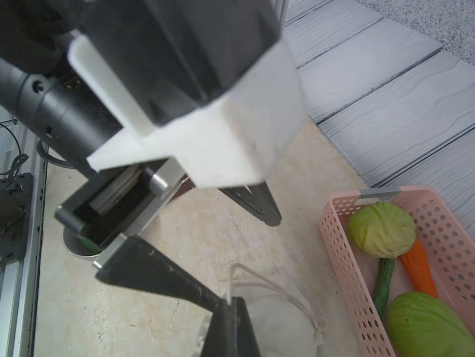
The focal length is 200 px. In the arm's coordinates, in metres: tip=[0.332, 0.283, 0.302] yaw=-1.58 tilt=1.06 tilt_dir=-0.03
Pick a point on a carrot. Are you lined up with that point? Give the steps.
Carrot: at (414, 262)
Spot straight below the gripper: (220, 327)
Gap right in the picture ~ 0.334 m
Gap up in the picture ~ 0.090 m
Picture right, in the arm's axes = (cos(yaw), sin(yaw)) = (cos(-1.58), sin(-1.58)) = (-0.009, -1.000)
Picture up, in the arm's axes = (-sin(yaw), cos(yaw)) = (1.000, -0.009)
Move = gap right * picture right + gap up * picture up = 0.334 * (-0.009, -1.000) + 0.090 * (1.000, -0.009) = (0.087, -0.335) m
Target = tip + move = (0.332, 0.283) + (0.087, -0.335) = (0.419, -0.052) m
Length of the move = sqrt(0.087**2 + (-0.335)**2) = 0.346 m
Lined up (within 0.02 m)? 0.346 >= 0.02, so no
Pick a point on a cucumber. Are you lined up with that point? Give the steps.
Cucumber: at (380, 295)
Spot straight below the gripper: (220, 327)
Gap right in the picture ~ 0.256 m
Gap up in the picture ~ 0.042 m
Picture right, in the arm's axes = (cos(yaw), sin(yaw)) = (cos(-1.58), sin(-1.58)) = (-0.009, -1.000)
Picture up, in the arm's axes = (-sin(yaw), cos(yaw)) = (1.000, -0.009)
Move = gap right * picture right + gap up * picture up = 0.256 * (-0.009, -1.000) + 0.042 * (1.000, -0.009) = (0.040, -0.256) m
Target = tip + move = (0.332, 0.283) + (0.040, -0.256) = (0.372, 0.027) m
Length of the move = sqrt(0.040**2 + (-0.256)**2) = 0.259 m
Lined up (within 0.02 m)? 0.259 >= 0.02, so no
